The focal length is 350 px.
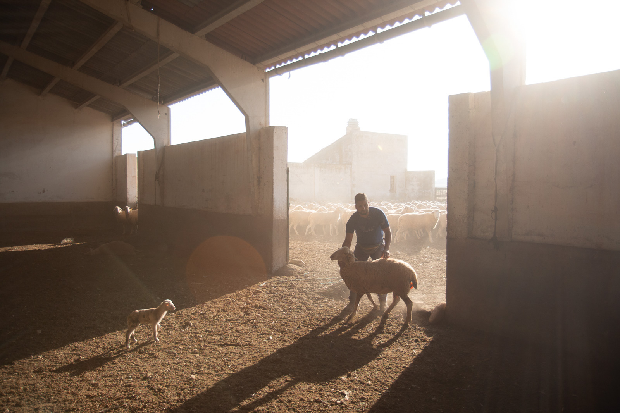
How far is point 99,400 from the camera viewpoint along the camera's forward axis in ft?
9.66

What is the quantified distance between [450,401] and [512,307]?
158 cm

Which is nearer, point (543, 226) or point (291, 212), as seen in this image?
point (543, 226)

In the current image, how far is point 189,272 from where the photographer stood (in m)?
7.47

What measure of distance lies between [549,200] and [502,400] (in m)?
2.14

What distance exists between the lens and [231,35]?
23.9 ft

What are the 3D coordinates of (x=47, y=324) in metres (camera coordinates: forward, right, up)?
(4.58, -3.44, -1.54)

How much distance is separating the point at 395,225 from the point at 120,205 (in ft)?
42.2

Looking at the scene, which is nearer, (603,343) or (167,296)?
(603,343)

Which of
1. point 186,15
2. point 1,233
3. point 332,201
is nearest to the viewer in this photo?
point 186,15

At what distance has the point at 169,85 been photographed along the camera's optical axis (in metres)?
11.0

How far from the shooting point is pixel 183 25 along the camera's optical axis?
7.31 m

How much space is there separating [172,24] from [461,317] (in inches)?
295

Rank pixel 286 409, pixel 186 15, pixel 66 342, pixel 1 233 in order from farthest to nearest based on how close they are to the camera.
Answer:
pixel 1 233, pixel 186 15, pixel 66 342, pixel 286 409

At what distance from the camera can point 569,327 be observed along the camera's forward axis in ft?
11.7

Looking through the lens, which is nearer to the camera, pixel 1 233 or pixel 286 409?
pixel 286 409

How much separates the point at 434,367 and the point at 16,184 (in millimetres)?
17299

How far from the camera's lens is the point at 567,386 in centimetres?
309

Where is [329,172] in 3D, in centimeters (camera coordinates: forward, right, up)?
(2755, 151, 270)

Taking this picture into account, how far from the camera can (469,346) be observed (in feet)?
12.8

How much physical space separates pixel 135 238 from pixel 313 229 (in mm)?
6329

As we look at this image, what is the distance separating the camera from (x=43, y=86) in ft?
46.8

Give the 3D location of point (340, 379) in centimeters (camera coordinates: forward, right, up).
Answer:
(330, 28, -163)
